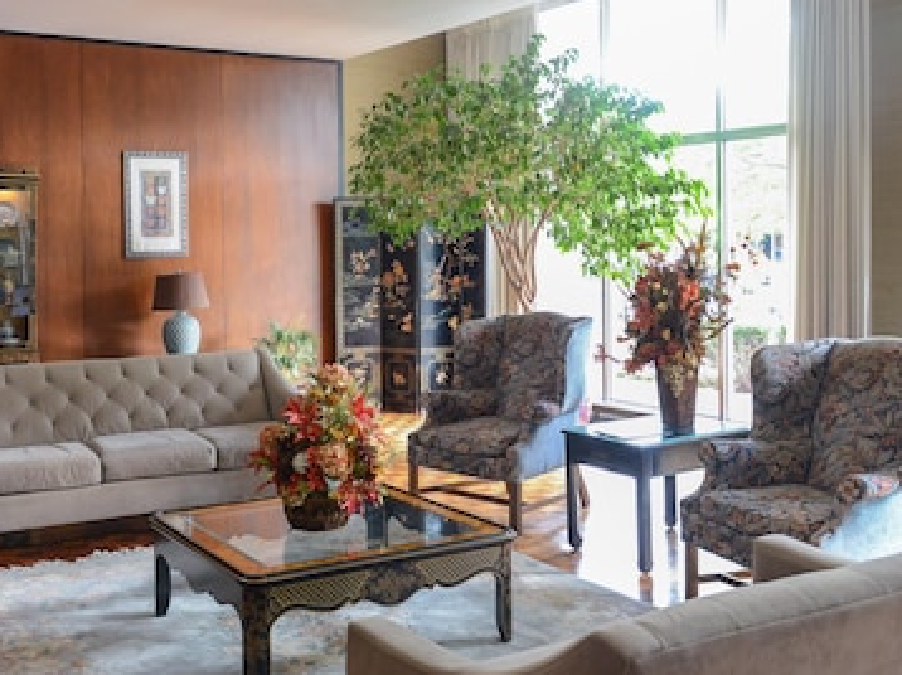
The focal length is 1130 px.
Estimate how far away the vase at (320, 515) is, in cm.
402.3
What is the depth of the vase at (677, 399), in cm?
501.2
